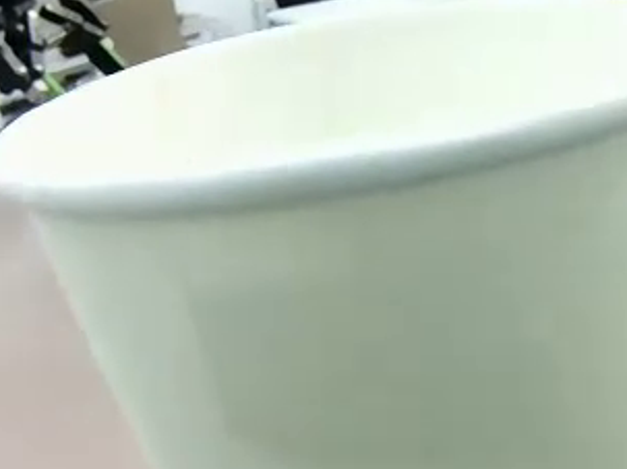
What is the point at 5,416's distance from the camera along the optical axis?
1.150 feet

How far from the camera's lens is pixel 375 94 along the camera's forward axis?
0.129m

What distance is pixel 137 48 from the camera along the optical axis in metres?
0.784

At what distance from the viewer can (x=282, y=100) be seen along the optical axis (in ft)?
0.424

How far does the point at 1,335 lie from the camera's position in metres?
0.441

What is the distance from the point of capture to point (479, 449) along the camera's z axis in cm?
6.7

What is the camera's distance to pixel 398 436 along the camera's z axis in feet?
0.217

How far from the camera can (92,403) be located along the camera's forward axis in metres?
0.344
